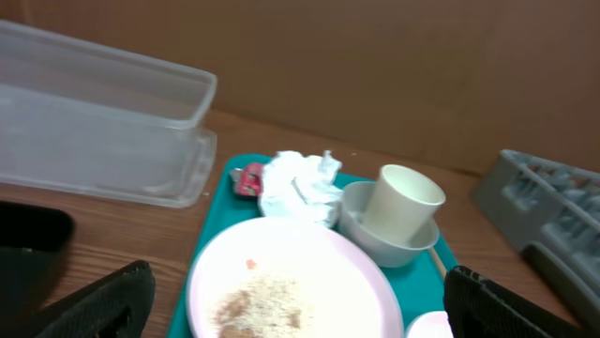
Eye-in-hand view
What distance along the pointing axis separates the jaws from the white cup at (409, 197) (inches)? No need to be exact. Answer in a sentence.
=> The white cup at (409, 197) lies ahead of the gripper tips, along the gripper axis, by 8 inches.
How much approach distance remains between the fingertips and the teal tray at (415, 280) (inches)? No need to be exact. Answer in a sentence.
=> Ignoring sideways offset, the teal tray is ahead of the fingertips along the gripper's axis by 7 inches.
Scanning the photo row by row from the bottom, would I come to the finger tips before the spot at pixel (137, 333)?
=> No.
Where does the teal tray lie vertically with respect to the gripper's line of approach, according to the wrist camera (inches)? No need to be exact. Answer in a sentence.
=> The up/down offset of the teal tray from the tool axis, in the end effector's frame, is 8 inches down.
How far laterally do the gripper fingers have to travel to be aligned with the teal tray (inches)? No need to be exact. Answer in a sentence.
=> Seen from the wrist camera, the teal tray is offset from the fingertips by 5 inches to the right.
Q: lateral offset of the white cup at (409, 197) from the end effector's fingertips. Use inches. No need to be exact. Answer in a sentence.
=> For the fingers to line up with the white cup at (409, 197), the hand should shift 4 inches to the right.
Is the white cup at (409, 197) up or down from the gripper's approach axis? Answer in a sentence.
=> In the gripper's frame, the vertical direction toward the white cup at (409, 197) is down.
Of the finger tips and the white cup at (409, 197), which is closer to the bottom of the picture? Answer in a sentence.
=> The finger tips are closer to the bottom edge than the white cup at (409, 197).
